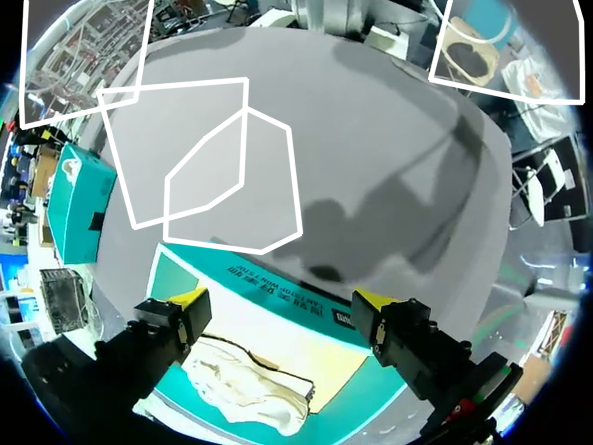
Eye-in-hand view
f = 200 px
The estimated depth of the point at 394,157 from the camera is 12.3 in.
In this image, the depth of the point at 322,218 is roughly 12.7 in.
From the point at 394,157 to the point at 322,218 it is 7.1 in.
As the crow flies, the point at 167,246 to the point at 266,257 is 6.5 in.
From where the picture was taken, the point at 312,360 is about 11.8 in away.
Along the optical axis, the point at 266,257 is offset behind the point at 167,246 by 4.7 in.
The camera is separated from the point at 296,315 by 7.8 in.
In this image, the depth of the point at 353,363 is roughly 11.4 in.
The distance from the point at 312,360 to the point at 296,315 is 7.5 in.
